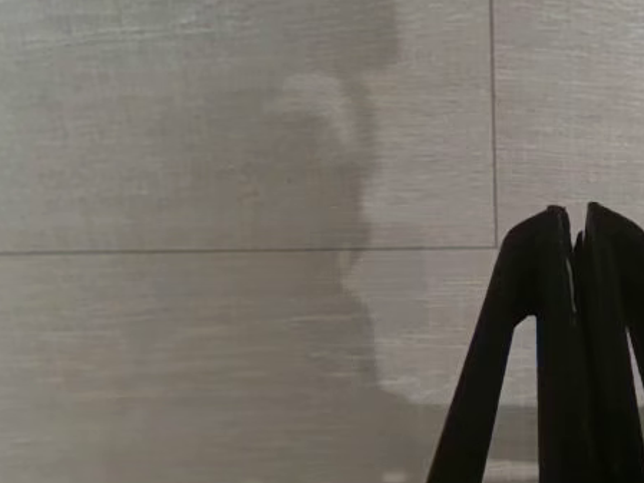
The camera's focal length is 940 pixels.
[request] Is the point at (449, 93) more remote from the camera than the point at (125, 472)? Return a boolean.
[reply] false
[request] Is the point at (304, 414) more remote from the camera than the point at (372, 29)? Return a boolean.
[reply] true
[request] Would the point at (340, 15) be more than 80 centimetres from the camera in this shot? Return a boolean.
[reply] false
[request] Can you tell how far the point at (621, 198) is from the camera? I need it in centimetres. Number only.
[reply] 45.2
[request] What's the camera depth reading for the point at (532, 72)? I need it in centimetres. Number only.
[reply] 43.8
